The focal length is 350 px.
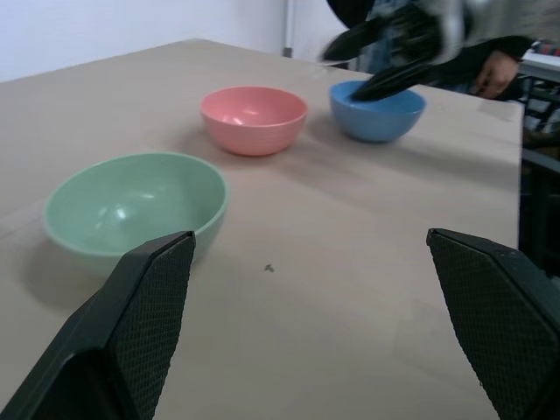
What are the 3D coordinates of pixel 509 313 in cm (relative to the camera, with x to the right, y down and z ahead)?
(4.5, 2.0, 6.7)

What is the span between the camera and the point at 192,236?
0.102 meters

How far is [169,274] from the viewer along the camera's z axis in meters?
0.081

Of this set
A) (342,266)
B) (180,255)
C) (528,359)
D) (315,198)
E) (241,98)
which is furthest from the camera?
(241,98)

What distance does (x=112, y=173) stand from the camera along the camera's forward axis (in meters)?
0.316

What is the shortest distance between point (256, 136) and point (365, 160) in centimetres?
13.6

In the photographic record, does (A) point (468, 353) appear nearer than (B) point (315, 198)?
Yes

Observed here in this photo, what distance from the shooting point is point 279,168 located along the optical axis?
0.401 meters

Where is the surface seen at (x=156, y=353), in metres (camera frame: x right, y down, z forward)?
(-0.026, 0.030, 0.071)

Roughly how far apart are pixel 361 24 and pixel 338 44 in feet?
0.102

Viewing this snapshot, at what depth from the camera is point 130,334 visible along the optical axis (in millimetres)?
62

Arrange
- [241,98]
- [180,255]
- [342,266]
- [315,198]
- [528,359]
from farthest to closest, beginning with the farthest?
[241,98] → [315,198] → [342,266] → [180,255] → [528,359]

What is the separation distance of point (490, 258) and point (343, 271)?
0.206 metres

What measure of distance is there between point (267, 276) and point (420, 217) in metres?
0.167

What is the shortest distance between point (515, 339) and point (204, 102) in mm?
417

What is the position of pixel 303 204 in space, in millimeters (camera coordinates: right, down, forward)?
(23, -8, 346)

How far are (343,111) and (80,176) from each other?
310 mm

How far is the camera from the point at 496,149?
46.7cm

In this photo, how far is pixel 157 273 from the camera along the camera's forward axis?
0.242 feet

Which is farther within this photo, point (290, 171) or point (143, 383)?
point (290, 171)

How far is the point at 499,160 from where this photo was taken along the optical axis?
438mm

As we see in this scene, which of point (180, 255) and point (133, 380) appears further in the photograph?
point (180, 255)

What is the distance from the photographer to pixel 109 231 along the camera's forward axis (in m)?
0.296
